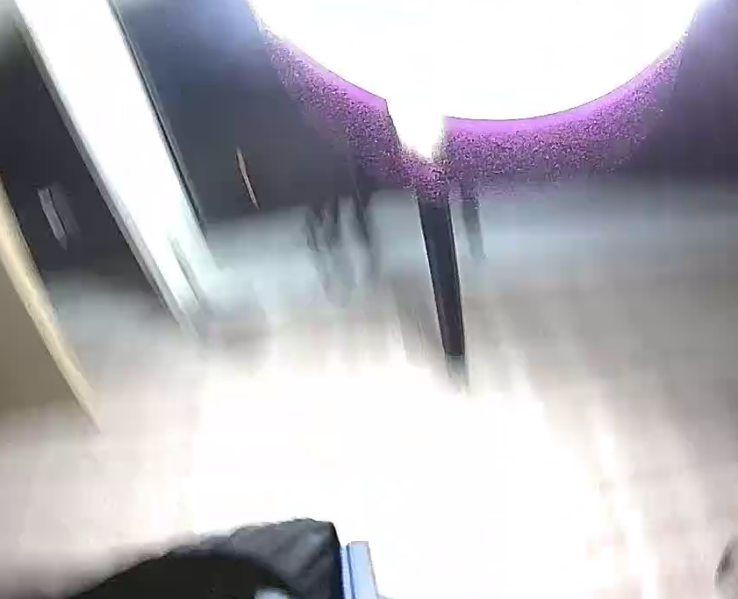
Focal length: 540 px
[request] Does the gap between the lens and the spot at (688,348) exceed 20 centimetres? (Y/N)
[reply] Y
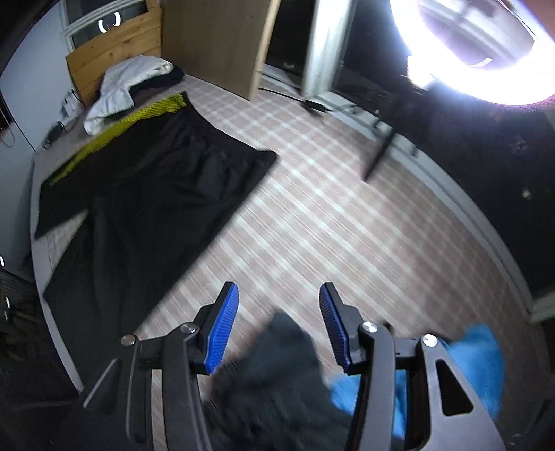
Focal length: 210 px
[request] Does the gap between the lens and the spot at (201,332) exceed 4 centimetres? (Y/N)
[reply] Y
